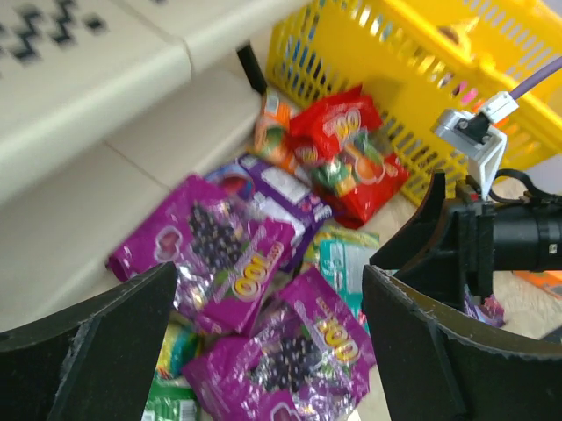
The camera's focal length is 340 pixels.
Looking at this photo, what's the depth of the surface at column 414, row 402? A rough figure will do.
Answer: 8 cm
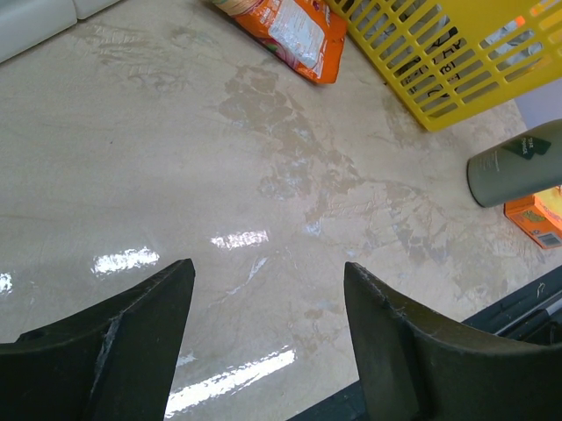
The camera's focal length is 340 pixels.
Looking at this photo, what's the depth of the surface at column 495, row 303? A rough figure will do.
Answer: 43 cm
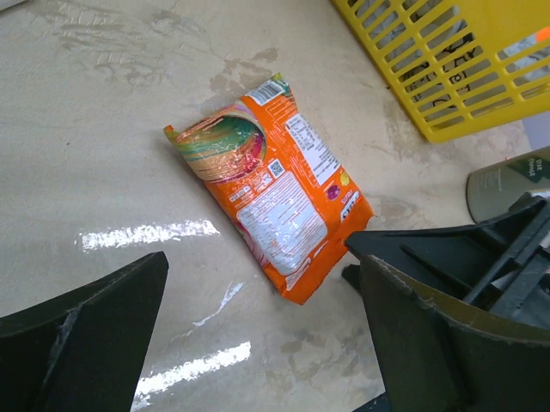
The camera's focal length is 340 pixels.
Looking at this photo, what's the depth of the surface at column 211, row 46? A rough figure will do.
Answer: 29 cm
